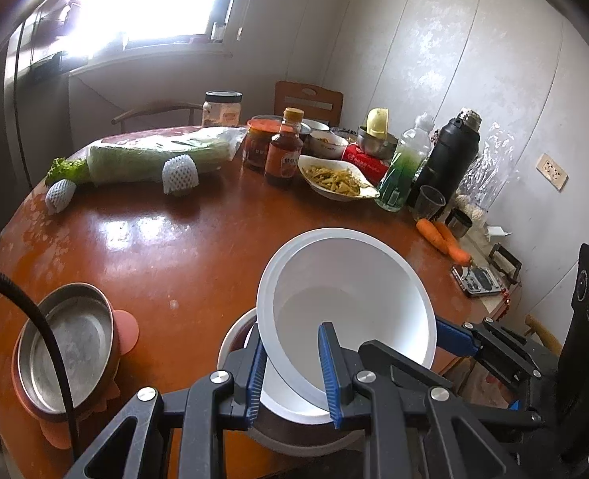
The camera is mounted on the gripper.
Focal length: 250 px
Question: distance between pixel (467, 377) and pixel (484, 260)?
A. 14.2 cm
B. 21.8 cm
C. 9.3 cm
D. 33.3 cm
Answer: D

Question: Tell me the distance between the camera and pixel (484, 260).
A. 101.2 cm
B. 24.0 cm
C. 49.3 cm
D. 11.7 cm
Answer: C

Question: What's the straight distance from pixel (435, 287) over to pixel (361, 101)?
A. 235.7 cm
B. 475.2 cm
C. 116.9 cm
Answer: C

Question: From this vantage point, how far off is pixel (292, 426)?
A. 24.5 cm
B. 14.5 cm
C. 5.1 cm
D. 8.6 cm
Answer: B

Question: farther from camera: pixel (435, 287) than pixel (467, 377)?
A. Yes
B. No
Answer: B

Question: Give me the range from the camera to pixel (449, 203).
A. 46.3 cm
B. 65.3 cm
Answer: B

